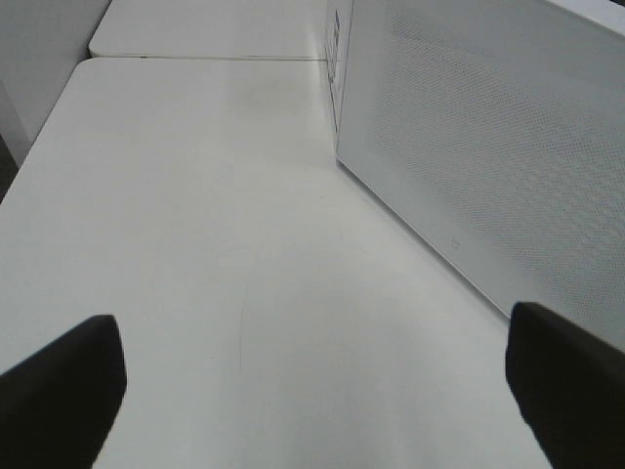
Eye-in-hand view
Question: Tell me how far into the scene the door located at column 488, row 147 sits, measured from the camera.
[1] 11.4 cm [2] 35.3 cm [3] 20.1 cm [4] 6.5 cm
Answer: 2

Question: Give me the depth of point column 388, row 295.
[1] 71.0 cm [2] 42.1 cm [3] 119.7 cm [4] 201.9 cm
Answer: 2

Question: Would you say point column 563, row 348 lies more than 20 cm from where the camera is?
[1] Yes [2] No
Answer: 2

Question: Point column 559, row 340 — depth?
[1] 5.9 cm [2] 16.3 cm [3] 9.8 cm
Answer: 3

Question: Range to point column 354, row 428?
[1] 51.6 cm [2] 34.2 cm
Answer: 2

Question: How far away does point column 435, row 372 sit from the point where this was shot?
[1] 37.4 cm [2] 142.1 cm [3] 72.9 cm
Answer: 1

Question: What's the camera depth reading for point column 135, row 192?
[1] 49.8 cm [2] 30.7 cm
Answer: 1

